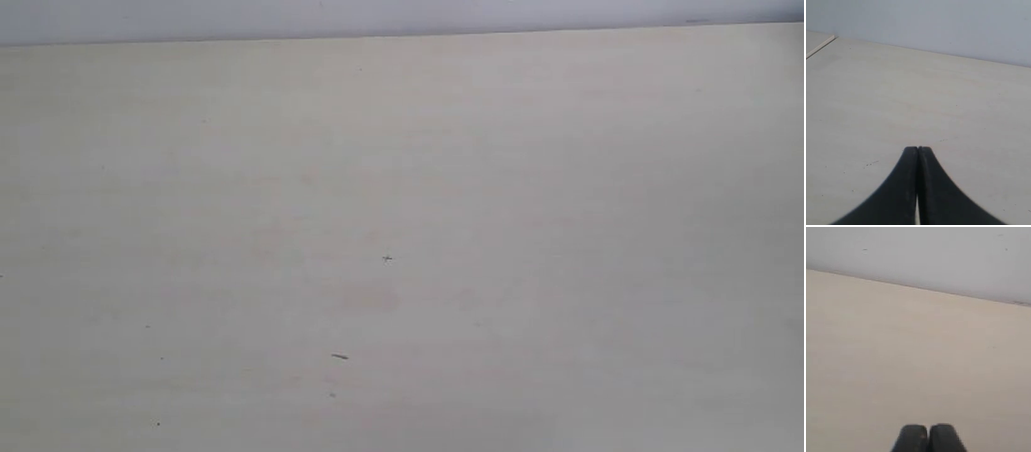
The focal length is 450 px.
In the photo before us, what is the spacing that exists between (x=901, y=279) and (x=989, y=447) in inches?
13.93

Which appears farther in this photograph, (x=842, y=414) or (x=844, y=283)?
(x=844, y=283)

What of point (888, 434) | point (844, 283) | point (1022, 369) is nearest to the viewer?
point (888, 434)

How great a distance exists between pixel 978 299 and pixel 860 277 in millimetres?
185

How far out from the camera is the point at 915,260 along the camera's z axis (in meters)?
0.673

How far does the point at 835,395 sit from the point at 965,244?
0.327 m

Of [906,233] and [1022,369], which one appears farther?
[906,233]

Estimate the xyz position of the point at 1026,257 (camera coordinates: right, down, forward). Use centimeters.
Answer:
(16.1, -12.2, 66.4)

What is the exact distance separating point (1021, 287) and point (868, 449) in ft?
1.332

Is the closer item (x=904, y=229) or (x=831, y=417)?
(x=831, y=417)

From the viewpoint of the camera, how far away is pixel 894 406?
17.23 inches

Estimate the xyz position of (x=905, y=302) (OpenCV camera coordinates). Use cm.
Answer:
(-1.8, -5.1, 62.8)

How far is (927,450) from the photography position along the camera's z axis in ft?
0.331

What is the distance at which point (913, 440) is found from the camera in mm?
105

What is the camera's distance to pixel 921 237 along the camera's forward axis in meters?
0.653

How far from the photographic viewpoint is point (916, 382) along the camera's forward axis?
477mm

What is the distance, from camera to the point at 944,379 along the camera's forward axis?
0.487 metres

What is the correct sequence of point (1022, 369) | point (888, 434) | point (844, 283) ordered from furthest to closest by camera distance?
1. point (844, 283)
2. point (1022, 369)
3. point (888, 434)

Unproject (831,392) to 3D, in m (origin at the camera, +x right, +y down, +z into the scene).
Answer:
(-0.085, 0.052, 0.443)

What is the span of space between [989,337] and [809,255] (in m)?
0.299

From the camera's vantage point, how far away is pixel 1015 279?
2.246 feet

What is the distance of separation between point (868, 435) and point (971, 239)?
362 millimetres

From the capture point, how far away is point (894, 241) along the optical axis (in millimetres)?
657
